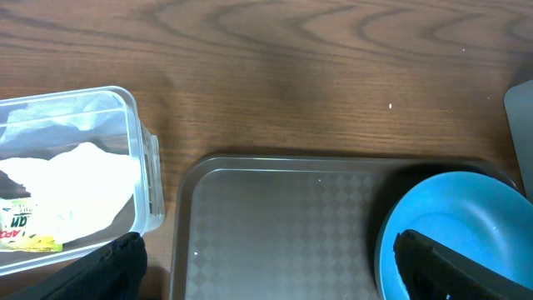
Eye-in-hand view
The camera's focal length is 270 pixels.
### Going 8.1 centimeters along the direction the fingers point: short of the dark brown serving tray at column 280, row 216 still? Return a boolean.
True

### For alignment with the dark brown serving tray at column 280, row 216, would you move the gripper left or right?
Right.

